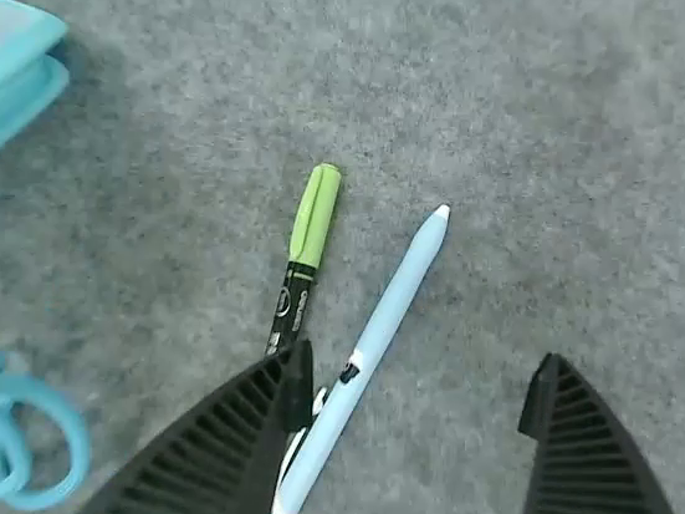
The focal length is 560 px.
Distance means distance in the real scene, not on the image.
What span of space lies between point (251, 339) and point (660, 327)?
173 millimetres

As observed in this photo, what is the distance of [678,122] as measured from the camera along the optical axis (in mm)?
255

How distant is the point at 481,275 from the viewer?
233 mm

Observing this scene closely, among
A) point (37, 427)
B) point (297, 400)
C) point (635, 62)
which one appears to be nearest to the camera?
point (297, 400)

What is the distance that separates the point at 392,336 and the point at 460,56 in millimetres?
128

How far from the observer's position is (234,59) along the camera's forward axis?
0.239m

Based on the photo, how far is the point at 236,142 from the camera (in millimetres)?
232

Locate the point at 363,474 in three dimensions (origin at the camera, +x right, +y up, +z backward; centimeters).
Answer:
(0.8, -8.4, -21.4)

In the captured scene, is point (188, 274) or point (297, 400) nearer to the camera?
point (297, 400)

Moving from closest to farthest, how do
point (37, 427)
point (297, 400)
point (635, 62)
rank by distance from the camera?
point (297, 400), point (37, 427), point (635, 62)

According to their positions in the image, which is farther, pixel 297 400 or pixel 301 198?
pixel 301 198

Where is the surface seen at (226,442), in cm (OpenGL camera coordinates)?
(-2.0, -3.2, -9.8)

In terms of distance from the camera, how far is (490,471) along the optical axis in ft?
0.718

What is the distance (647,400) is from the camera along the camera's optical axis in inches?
9.12

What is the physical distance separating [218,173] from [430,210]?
0.089 metres

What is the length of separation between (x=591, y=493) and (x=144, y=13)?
0.784 ft

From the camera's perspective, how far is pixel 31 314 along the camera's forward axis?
0.691 ft

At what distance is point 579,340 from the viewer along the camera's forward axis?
23.3cm

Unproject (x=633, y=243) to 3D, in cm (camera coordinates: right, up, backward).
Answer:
(12.7, 0.6, -24.3)

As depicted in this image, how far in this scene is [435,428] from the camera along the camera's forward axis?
219mm

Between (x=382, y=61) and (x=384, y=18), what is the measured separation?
0.069ft

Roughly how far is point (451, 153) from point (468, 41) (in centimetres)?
5.4

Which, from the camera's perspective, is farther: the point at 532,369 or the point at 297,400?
the point at 532,369
